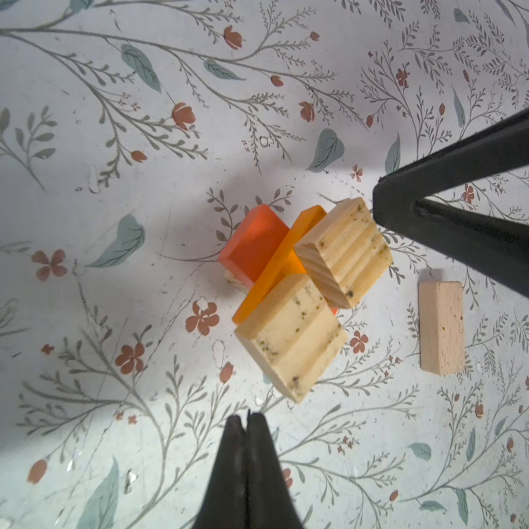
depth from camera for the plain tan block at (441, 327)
20.4 centimeters.

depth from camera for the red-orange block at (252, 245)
12.8 centimeters.

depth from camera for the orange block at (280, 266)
11.8 centimeters.

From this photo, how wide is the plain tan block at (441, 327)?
3.1 centimeters.

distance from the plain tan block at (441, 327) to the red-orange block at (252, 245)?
16.0 centimeters.

